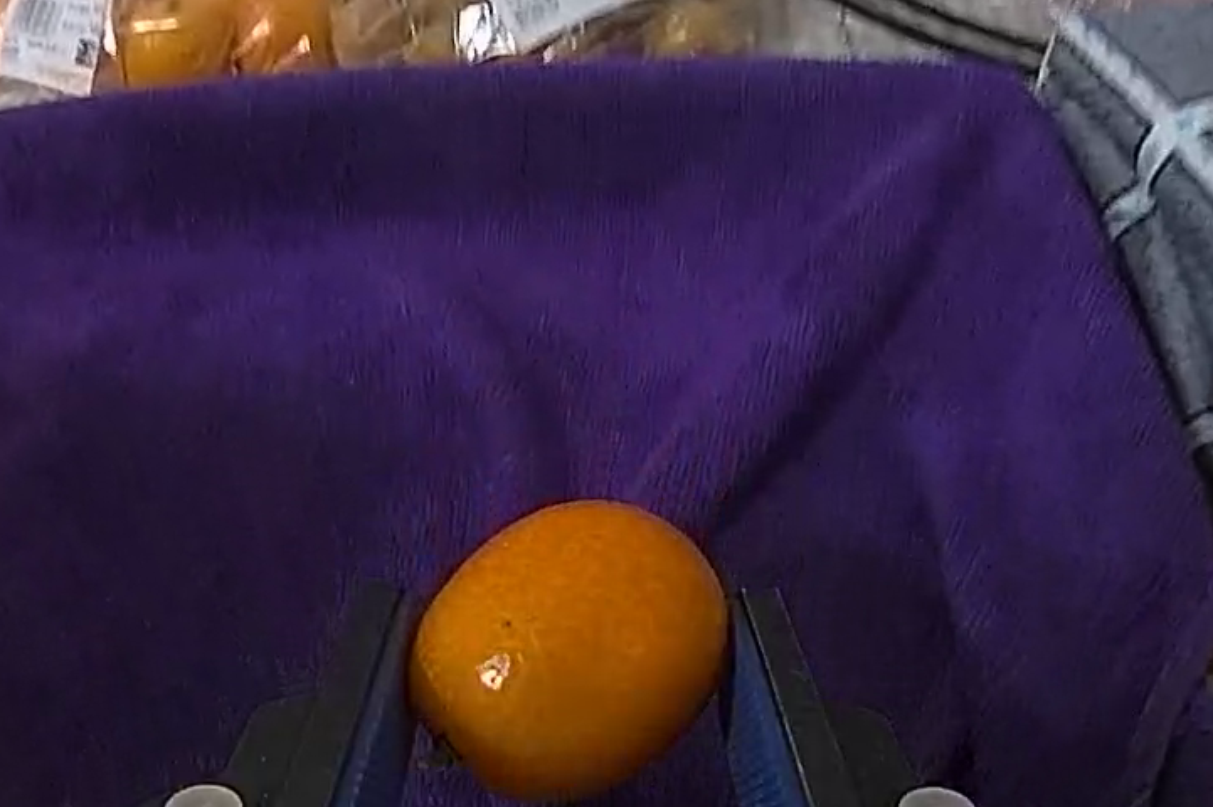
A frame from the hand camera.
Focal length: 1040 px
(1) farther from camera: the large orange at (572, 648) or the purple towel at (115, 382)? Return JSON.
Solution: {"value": "purple towel"}
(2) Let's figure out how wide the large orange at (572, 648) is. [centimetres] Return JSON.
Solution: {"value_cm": 3.4}
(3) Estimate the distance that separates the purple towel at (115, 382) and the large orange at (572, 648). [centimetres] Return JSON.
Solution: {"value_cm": 13.8}
